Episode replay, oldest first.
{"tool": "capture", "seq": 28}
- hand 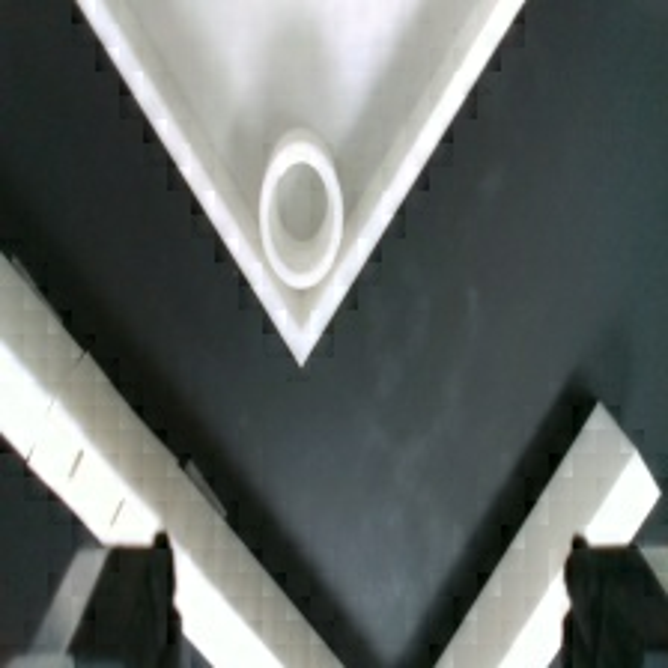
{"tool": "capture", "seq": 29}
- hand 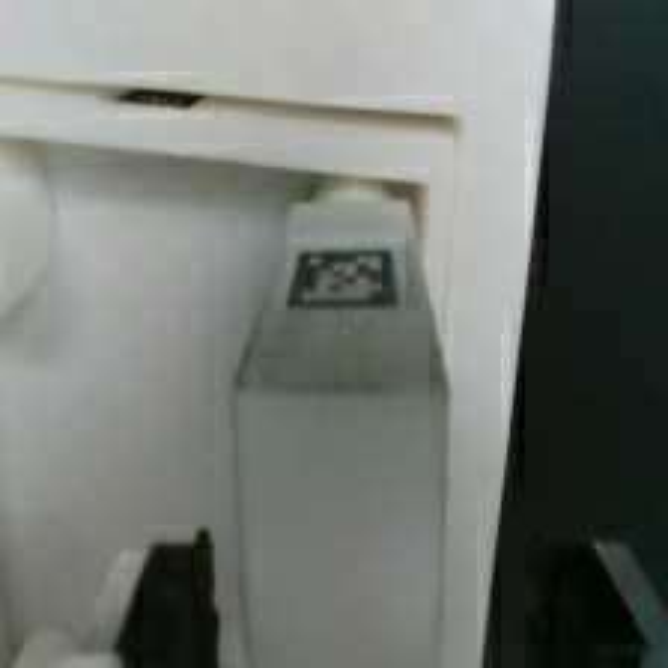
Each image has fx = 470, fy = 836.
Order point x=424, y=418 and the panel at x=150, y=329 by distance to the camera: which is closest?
Point x=424, y=418.
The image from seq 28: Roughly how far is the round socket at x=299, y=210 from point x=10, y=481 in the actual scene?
Around 15 cm.
